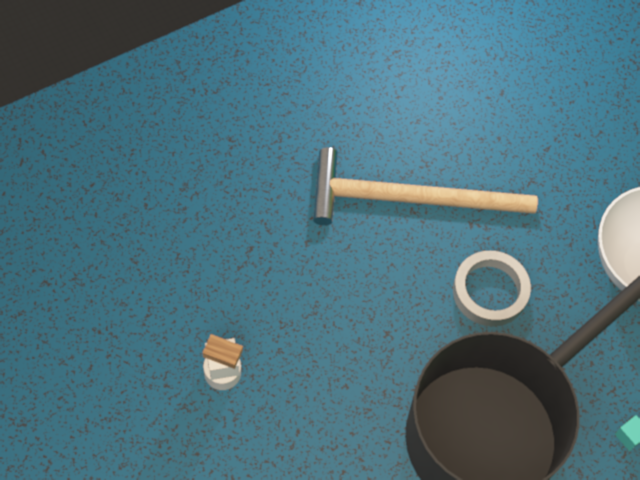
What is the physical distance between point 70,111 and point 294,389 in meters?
0.53

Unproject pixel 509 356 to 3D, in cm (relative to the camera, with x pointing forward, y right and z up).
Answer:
(151.6, 24.1, -14.8)

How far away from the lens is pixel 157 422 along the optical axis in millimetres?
1515

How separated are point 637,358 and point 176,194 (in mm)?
666

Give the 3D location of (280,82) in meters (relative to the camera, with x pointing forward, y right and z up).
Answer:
(1.753, -0.058, 0.232)

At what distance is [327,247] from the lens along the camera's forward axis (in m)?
1.64

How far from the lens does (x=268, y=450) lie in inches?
59.30

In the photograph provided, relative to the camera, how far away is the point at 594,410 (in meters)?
1.55

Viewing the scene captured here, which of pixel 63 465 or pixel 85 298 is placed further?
pixel 85 298

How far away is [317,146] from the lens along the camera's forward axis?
5.602ft

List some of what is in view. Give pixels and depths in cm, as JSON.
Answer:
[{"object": "hammer", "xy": [404, 193], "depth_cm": 165.3}, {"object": "block", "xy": [222, 351], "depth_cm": 147.8}]

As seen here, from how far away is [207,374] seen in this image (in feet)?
4.98

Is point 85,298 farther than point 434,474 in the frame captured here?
Yes

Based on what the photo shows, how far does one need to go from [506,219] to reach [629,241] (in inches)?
6.79

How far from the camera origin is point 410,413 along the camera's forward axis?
4.797 feet

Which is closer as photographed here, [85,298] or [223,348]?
[223,348]

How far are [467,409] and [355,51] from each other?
57.5cm

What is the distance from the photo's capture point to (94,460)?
1.49 metres
